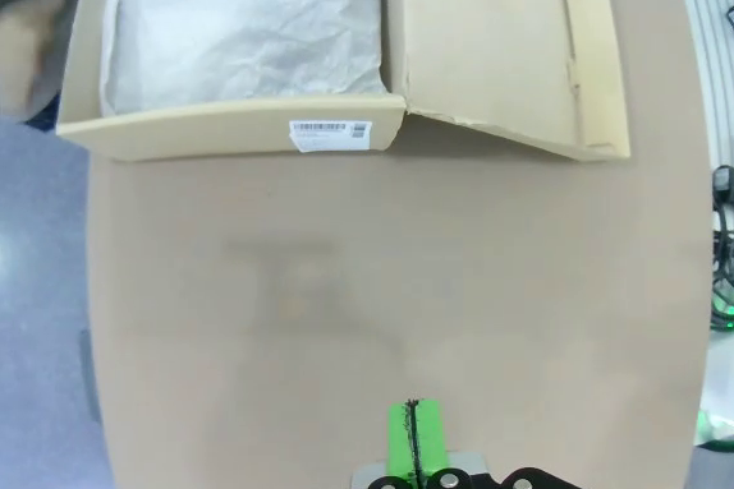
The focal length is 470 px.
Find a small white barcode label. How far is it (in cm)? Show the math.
Location: (331, 133)
Opposite edges: (289, 136), (370, 136)
Size in the image = 370 - 289 = 81 px
Real size: about 5.2 cm
Distance from the camera = focal length * real size / size in the image = 470 * 5.2 / 81 = 30.2 cm
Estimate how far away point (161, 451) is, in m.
0.360
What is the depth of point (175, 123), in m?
0.239
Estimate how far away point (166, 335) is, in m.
0.353
